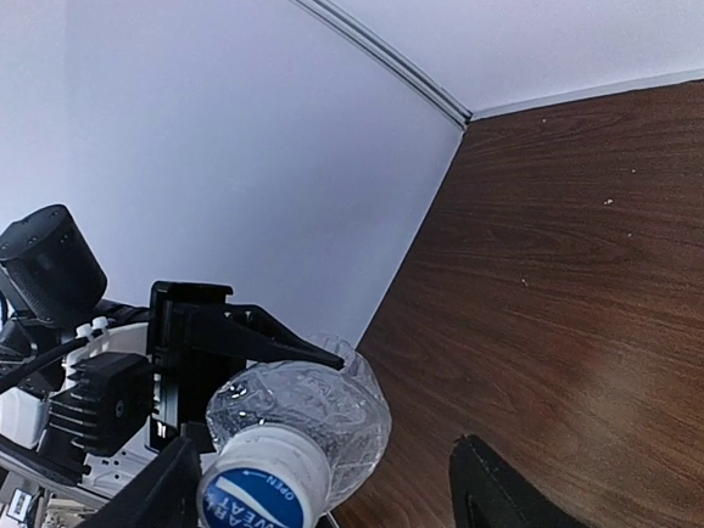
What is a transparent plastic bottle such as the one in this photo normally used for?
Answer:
Holding drinks.
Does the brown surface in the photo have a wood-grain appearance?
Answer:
Yes, the brown surface has a visible wood-grain pattern.
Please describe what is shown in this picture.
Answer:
A black robotic gripper is beside a clear plastic bottle with a white and blue cap, near a dark wood-grain surface and a pale, plain panel.
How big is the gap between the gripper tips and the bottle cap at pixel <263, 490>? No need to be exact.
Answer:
1 inch.
